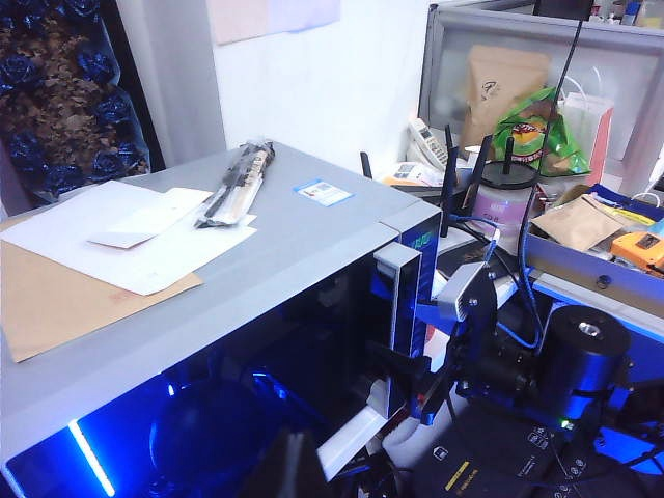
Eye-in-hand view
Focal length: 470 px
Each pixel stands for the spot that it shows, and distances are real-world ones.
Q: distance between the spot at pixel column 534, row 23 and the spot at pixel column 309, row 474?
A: approximately 1254 mm
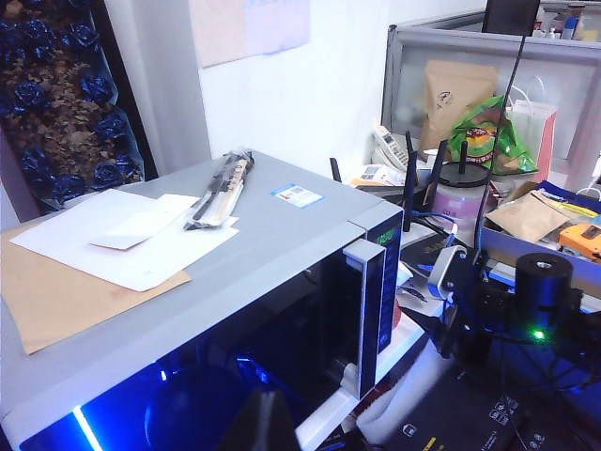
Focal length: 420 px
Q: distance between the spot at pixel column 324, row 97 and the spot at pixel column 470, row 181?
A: approximately 397 mm
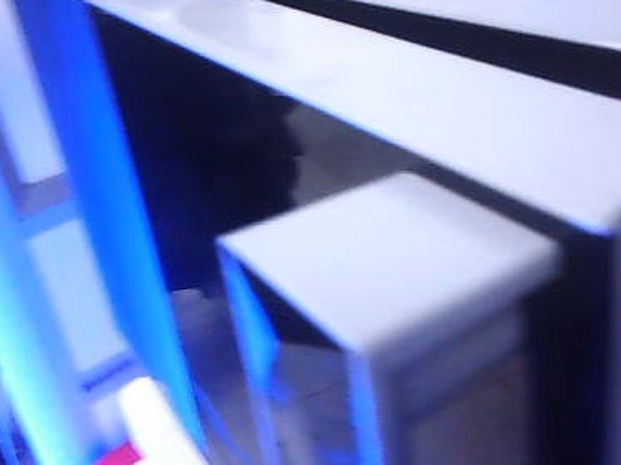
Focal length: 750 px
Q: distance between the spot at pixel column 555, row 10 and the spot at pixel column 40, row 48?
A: approximately 303 mm
